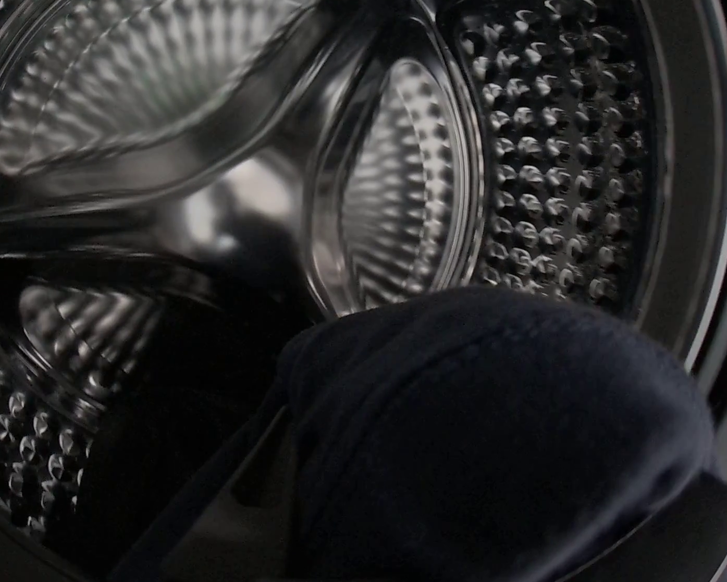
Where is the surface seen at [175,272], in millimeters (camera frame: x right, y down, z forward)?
(-120, -10, 147)

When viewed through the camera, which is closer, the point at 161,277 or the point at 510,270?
the point at 161,277

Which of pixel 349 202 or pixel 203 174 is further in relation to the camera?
pixel 349 202

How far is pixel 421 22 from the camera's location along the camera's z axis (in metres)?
0.18

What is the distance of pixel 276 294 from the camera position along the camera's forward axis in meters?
0.18

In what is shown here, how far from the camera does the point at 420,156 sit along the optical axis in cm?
24.9

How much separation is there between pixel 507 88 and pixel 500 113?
26 mm

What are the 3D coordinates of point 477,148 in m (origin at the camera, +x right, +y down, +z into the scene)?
(0.127, -0.149, 0.261)

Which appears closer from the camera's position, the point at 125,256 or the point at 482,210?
the point at 125,256

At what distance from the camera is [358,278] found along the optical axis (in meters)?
0.23

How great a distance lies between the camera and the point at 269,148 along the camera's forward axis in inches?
5.66

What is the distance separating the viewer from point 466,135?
25.6cm

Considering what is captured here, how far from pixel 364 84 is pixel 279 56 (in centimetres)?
6.9

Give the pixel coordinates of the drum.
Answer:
(161,72)

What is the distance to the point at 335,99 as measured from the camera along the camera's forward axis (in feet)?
0.52

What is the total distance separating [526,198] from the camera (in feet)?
0.78

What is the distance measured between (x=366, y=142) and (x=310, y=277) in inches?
4.45
